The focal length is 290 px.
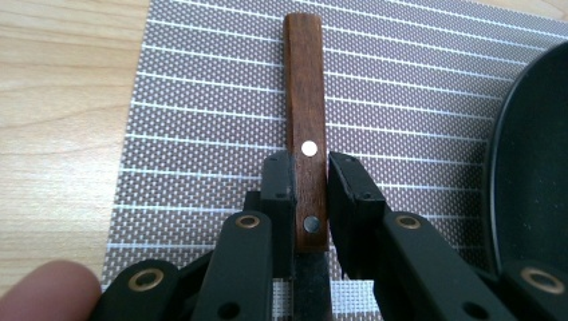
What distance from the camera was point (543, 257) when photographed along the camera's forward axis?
0.122m

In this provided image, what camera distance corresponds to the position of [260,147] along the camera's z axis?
4.60 inches

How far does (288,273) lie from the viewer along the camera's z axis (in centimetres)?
7.8

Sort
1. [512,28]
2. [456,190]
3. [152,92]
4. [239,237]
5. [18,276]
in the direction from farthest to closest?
[512,28] > [456,190] > [152,92] > [18,276] > [239,237]

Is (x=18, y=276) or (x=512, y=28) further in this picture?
(x=512, y=28)

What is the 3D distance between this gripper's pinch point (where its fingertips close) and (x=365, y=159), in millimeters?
30

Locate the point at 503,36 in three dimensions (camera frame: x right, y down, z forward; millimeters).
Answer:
(130, -73, 170)

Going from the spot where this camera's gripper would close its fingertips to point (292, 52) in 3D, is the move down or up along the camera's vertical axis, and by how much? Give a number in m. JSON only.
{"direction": "up", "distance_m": 0.044}

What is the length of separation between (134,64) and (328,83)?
0.082 m

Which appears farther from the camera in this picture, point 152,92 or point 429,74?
point 429,74

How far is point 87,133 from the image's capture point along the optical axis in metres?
0.104

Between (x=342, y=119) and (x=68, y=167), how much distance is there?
0.107 meters

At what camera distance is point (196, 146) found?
11.1 cm

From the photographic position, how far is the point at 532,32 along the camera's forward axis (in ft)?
0.582

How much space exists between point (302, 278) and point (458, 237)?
83 millimetres

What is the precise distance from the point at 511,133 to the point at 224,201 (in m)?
0.121

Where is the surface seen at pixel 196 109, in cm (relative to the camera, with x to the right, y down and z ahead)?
(-3.4, -2.0, 11.5)

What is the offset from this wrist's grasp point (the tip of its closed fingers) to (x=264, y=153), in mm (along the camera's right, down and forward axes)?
(-18, -9, 4)

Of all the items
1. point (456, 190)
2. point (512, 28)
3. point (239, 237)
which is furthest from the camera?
point (512, 28)

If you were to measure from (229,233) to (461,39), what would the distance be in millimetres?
170

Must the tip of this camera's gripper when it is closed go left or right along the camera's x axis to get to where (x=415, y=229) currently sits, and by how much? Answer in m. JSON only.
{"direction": "right", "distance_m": 0.021}

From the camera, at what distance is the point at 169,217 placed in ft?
0.335

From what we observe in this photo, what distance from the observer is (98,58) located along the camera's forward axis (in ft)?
0.367

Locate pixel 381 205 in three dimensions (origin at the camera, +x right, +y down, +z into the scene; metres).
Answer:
(0.025, 0.011, 0.072)

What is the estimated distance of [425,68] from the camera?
14.9 cm

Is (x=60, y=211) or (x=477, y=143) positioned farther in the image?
(x=477, y=143)

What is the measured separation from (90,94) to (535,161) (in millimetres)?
193
